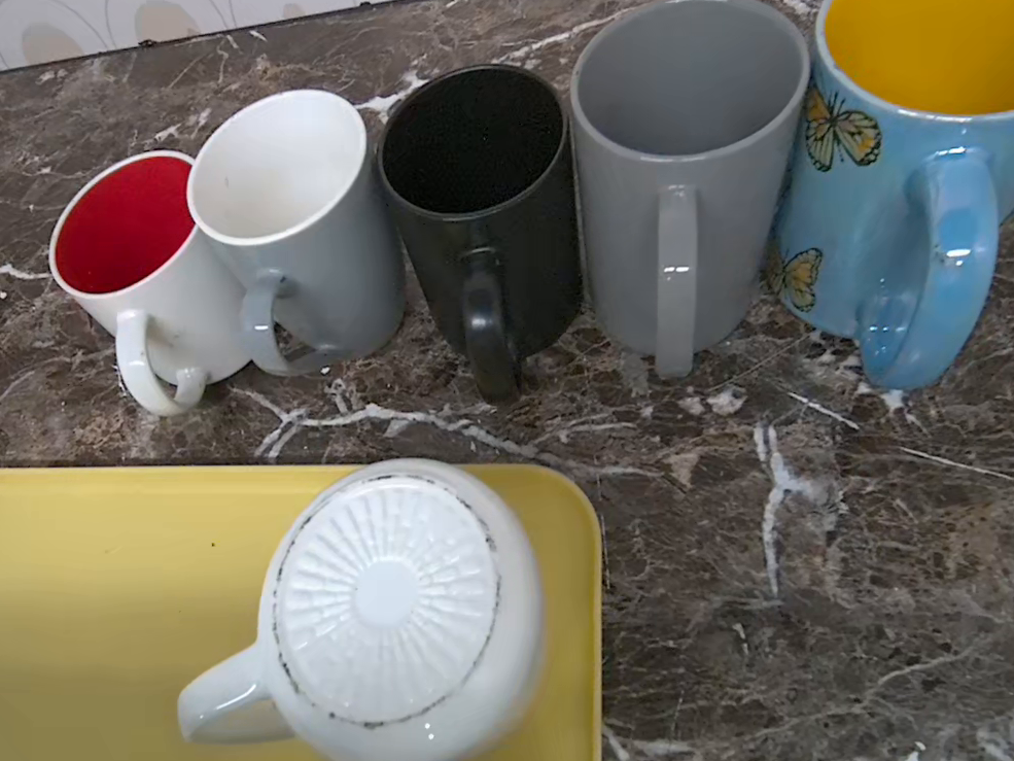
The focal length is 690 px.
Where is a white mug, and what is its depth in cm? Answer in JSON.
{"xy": [133, 290], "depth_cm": 30.9}
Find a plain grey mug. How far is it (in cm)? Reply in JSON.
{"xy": [689, 80], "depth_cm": 27.5}
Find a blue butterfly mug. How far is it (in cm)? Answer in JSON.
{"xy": [964, 29], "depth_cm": 25.0}
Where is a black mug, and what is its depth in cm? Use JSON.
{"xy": [476, 166], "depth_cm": 32.5}
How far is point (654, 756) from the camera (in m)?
0.258
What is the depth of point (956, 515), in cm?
27.0
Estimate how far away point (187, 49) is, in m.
0.528
